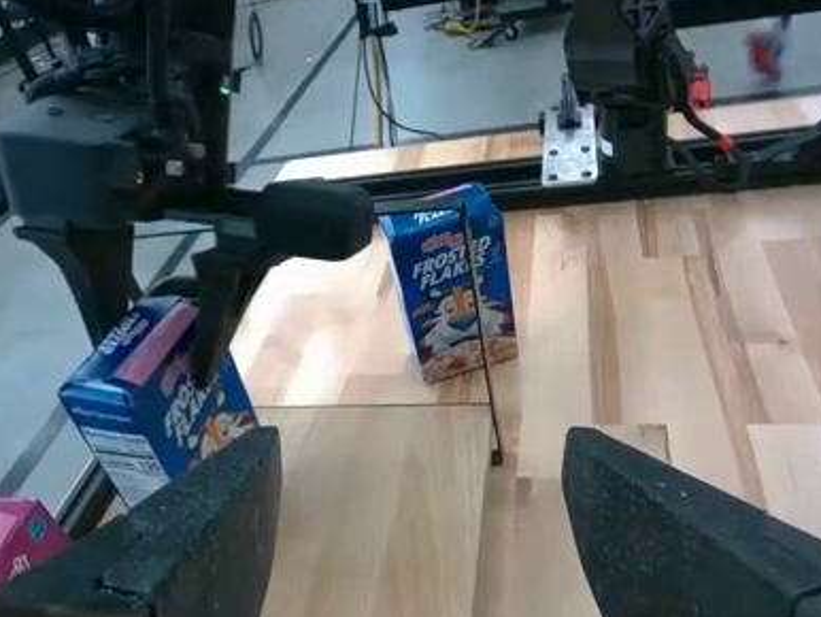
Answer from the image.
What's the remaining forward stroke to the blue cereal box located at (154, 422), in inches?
Approximately 7.0 inches

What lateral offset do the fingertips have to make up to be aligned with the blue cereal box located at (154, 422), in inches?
4.1 inches left

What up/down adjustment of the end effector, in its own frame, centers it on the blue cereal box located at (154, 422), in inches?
3.3 inches down

